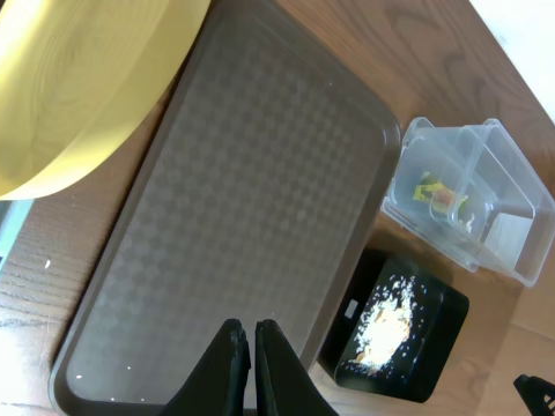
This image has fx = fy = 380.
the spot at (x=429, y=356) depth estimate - 64.7 cm
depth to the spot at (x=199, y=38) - 32.0 cm
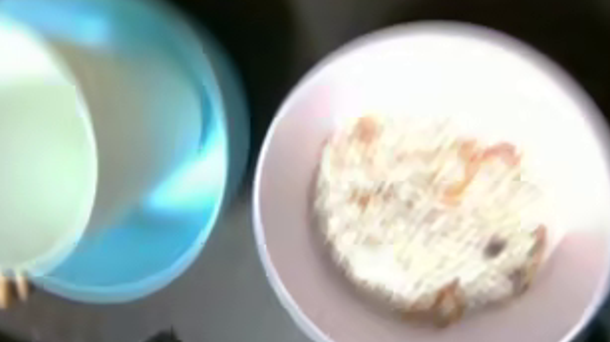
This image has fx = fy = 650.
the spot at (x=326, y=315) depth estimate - 24.0 cm
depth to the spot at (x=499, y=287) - 23.8 cm
